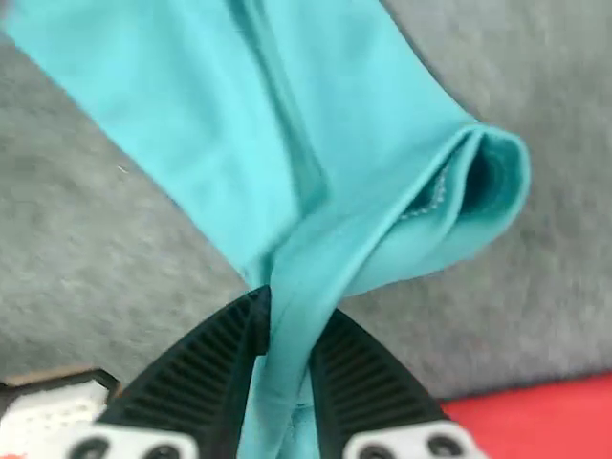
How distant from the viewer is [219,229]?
216 millimetres

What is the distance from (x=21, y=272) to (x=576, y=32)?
1.021 feet

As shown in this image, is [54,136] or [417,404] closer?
[417,404]

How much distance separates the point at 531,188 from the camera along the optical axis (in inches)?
9.31

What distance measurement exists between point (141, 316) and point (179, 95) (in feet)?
0.422

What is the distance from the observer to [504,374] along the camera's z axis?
0.911 ft

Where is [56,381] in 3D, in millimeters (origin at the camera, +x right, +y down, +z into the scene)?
(-154, 90, 258)

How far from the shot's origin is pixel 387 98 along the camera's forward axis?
0.623 ft

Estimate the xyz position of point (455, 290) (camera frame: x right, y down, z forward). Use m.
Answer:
(0.083, 0.036, 0.255)

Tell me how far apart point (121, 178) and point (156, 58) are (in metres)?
0.064

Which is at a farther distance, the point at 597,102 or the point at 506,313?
the point at 506,313

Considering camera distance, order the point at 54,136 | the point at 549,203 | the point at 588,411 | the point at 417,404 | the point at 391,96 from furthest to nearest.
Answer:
the point at 588,411 > the point at 549,203 > the point at 54,136 > the point at 391,96 > the point at 417,404

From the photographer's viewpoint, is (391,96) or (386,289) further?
(386,289)

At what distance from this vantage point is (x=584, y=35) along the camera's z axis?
21.1 cm

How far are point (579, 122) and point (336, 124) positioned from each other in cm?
13.2

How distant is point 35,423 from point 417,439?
0.846ft

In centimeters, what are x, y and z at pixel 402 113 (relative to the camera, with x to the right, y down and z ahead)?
(3.8, -5.1, 19.0)

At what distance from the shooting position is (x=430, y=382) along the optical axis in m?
0.277

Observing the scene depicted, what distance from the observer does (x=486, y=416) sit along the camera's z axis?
0.271m

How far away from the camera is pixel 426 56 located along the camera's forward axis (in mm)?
210

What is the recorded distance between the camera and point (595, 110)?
224mm

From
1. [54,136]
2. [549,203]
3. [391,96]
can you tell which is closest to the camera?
[391,96]

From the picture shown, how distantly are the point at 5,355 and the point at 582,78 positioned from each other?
1.151ft
